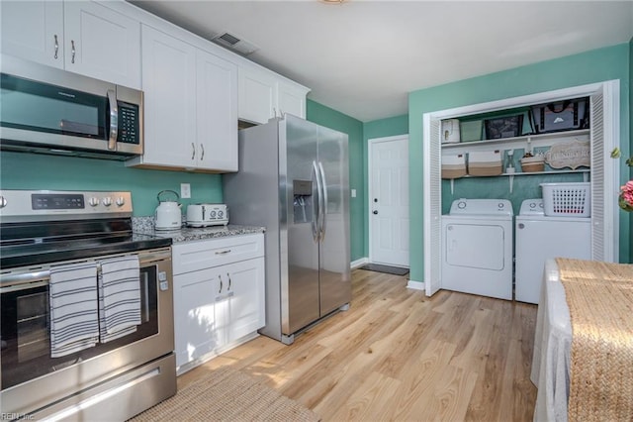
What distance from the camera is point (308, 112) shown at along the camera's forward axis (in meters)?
3.76

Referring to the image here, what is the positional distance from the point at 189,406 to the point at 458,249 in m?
3.11

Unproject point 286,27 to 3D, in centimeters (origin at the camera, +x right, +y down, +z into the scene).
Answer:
(-23, -137, 217)

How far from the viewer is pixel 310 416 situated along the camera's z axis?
1.52 m

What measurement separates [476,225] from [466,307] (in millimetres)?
946

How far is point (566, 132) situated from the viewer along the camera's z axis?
9.92 feet

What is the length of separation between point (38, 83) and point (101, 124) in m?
0.31

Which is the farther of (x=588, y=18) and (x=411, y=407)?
(x=588, y=18)

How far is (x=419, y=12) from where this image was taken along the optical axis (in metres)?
2.02

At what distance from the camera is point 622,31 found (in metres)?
2.29

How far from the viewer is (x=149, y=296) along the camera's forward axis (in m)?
1.59

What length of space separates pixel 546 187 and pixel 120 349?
3893mm

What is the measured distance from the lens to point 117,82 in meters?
1.78

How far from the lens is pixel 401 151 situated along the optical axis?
4.56 metres

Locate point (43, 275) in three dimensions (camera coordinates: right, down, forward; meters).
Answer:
(-1.18, 0.28, 1.25)

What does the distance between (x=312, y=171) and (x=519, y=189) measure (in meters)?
2.72

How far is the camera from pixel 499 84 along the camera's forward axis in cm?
301

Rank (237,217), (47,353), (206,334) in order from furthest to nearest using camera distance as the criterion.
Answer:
(237,217)
(206,334)
(47,353)

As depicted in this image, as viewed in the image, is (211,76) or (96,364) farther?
(211,76)

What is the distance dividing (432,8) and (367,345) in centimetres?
248

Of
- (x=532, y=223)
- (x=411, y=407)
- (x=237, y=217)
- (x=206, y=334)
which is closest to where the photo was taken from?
(x=411, y=407)

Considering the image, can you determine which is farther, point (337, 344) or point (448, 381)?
point (337, 344)

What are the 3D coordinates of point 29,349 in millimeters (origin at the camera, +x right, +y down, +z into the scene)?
(-1216, 584, 1225)
